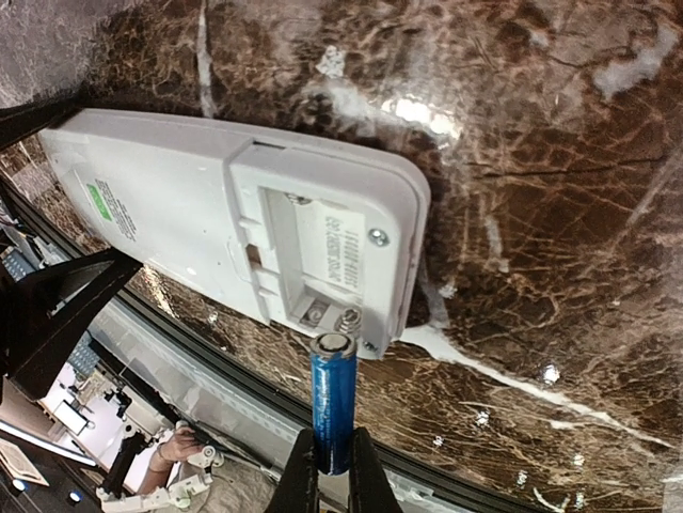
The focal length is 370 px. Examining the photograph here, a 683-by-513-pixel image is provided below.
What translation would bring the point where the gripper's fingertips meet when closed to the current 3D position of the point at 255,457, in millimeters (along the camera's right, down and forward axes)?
(-119, 262, 413)

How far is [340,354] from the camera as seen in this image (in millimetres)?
75

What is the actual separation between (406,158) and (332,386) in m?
0.050

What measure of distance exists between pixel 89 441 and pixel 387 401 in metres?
3.510

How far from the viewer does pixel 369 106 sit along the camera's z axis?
6.0 cm

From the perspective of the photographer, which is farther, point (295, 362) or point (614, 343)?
point (295, 362)

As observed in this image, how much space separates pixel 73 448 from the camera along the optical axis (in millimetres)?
2497

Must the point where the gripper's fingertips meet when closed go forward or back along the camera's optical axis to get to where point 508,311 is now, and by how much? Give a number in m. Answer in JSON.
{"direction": "back", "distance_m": 0.017}

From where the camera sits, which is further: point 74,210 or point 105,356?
point 105,356

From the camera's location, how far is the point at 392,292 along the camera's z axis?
0.235 ft

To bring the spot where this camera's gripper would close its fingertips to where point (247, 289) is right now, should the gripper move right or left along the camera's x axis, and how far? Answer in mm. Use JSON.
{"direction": "left", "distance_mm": 22}

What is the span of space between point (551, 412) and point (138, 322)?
0.282 meters

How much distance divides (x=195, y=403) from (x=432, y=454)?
1.176 feet

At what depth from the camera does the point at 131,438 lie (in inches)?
32.06

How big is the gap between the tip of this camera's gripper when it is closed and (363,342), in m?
0.032

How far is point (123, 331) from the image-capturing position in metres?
0.344

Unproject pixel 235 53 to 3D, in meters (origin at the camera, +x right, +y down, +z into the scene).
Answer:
(-0.019, -0.041, 0.064)

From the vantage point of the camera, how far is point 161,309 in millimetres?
210

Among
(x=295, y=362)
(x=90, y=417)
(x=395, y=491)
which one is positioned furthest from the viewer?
(x=90, y=417)

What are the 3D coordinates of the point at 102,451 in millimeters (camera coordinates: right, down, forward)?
(-2003, 1699, 2462)

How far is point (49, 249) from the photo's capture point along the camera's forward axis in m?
0.300

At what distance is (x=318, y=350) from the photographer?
76mm

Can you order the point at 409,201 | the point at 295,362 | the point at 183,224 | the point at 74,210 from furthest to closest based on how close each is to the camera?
the point at 74,210 → the point at 295,362 → the point at 183,224 → the point at 409,201

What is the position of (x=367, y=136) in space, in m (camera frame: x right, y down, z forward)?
(0.007, -0.022, 0.065)

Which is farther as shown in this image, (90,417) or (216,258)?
(90,417)

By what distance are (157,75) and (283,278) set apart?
61mm

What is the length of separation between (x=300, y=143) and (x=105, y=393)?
3532 millimetres
